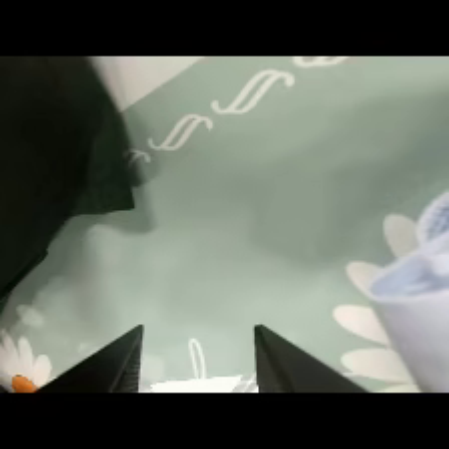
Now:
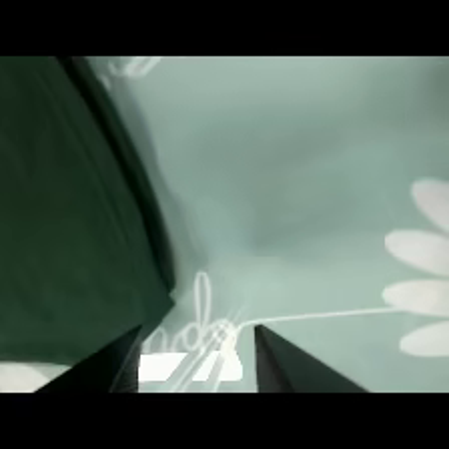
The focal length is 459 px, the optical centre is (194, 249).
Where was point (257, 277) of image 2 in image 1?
[238, 337]
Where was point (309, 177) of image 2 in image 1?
[265, 254]
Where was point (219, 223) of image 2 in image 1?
[200, 292]
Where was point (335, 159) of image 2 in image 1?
[283, 239]
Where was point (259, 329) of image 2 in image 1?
on the gripper
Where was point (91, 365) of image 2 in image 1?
on the gripper
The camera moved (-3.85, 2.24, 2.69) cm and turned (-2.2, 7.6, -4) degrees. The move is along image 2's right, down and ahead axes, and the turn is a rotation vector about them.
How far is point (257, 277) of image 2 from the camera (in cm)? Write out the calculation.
Same point in image 1: (238, 337)
Lens distortion: small
Without the rotation = (238, 337) rotated by (2.2, -7.6, 4) degrees = (171, 319)
Disparity in x = 171 − 257 = -86 px
Pixels from centre = 171 − 194 = -23 px
Depth = (focal length × move right − pixels from centre × move ahead) / disparity = (459 × (-3.85) − (-23) × 2.69) / (-86) = (-1767.15 − (-61.87)) / (-86) = -1705.28 / (-86) = 19.8 cm
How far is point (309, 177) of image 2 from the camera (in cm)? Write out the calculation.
Same point in image 1: (265, 254)
Lens distortion: small
Without the rotation = (265, 254) rotated by (2.2, -7.6, 4) degrees = (204, 239)
Disparity in x = 204 − 309 = -105 px
Pixels from centre = 204 − 194 = 10 px
Depth = (focal length × move right − pixels from centre × move ahead) / disparity = (459 × (-3.85) − 10 × 2.69) / (-105) = (-1767.15 − 26.9) / (-105) = -1794.05 / (-105) = 17.1 cm
